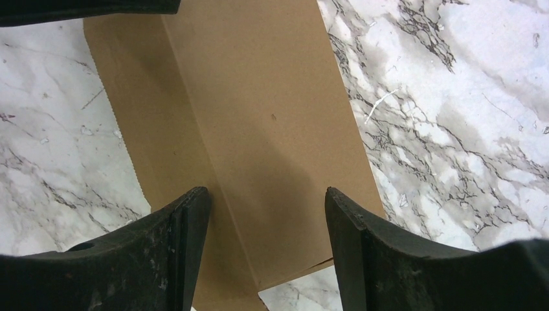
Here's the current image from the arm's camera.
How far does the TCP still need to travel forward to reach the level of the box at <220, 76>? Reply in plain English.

The along-axis distance from the fingertips to the box at <220, 76> works out to 0.052 metres.

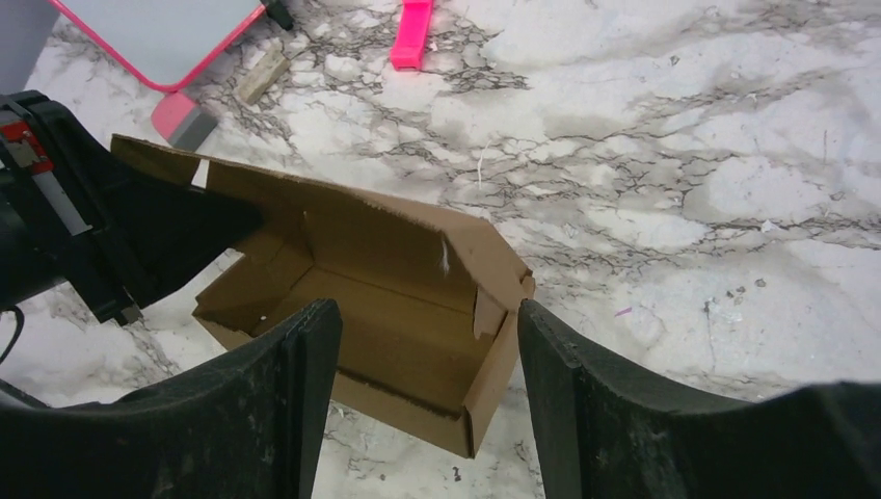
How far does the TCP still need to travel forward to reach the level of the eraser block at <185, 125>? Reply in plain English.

The along-axis distance from the fingertips to the eraser block at <185, 125> works out to 0.260 metres.

